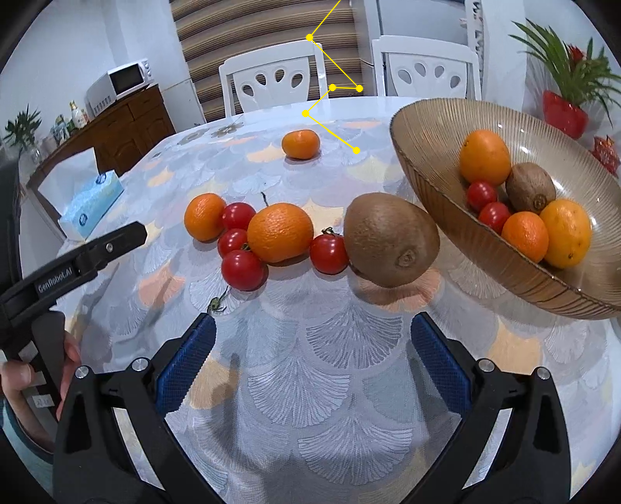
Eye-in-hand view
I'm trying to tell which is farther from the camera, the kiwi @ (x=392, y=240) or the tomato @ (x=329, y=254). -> The tomato is further.
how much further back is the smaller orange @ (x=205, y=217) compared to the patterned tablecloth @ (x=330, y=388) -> The smaller orange @ (x=205, y=217) sits 7.1 centimeters further back.
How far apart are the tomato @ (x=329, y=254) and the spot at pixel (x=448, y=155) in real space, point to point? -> About 17.7 centimeters.
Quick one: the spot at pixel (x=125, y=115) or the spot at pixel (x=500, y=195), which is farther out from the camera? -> The spot at pixel (x=125, y=115).
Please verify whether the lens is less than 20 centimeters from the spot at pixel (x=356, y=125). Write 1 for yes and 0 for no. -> 0
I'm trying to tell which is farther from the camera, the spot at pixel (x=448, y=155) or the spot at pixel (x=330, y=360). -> I think the spot at pixel (x=448, y=155).
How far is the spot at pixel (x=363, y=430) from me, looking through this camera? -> Estimated at 9.3 centimeters.
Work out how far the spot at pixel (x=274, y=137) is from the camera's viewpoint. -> I'd estimate 32.7 centimeters.
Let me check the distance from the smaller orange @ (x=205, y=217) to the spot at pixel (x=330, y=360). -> ~14.5 centimeters
